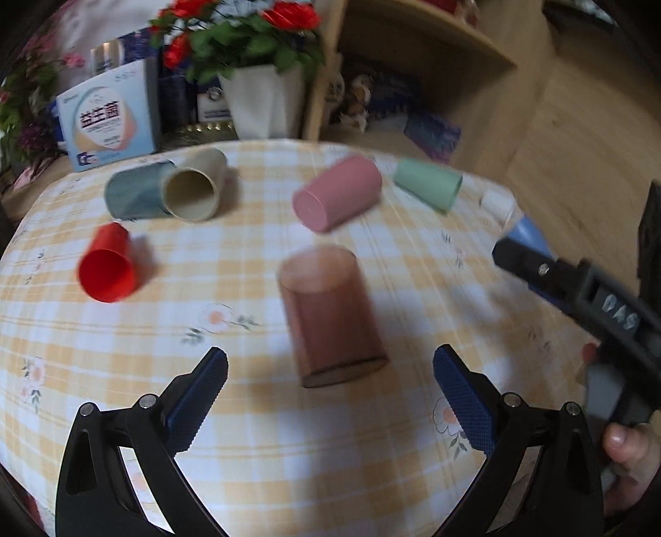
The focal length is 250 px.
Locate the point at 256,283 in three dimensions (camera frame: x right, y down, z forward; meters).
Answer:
(-0.071, 0.009, 0.243)

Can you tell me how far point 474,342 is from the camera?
0.24 m

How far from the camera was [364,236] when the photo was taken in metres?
0.32

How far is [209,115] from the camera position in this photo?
55.4 cm

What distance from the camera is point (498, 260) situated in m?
0.13

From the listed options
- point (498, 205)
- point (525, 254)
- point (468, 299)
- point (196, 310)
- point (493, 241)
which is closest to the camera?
point (525, 254)

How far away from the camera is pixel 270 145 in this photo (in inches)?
16.89

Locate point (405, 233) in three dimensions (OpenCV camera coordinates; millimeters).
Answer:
(104, -56, 335)

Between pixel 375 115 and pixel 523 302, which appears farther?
pixel 375 115

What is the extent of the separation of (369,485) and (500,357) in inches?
7.85

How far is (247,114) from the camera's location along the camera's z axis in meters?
0.39

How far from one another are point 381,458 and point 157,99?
2.464ft

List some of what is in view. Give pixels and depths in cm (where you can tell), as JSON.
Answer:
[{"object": "blue-white box", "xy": [109, 120]}, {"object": "checked tablecloth", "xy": [289, 434], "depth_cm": 16.2}, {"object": "translucent brown cup", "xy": [330, 316]}]

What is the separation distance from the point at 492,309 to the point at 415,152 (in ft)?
1.75

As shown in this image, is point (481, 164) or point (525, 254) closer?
point (525, 254)

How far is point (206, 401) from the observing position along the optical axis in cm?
8.4

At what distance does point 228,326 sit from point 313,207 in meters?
0.15

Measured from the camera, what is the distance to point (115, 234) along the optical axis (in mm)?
189
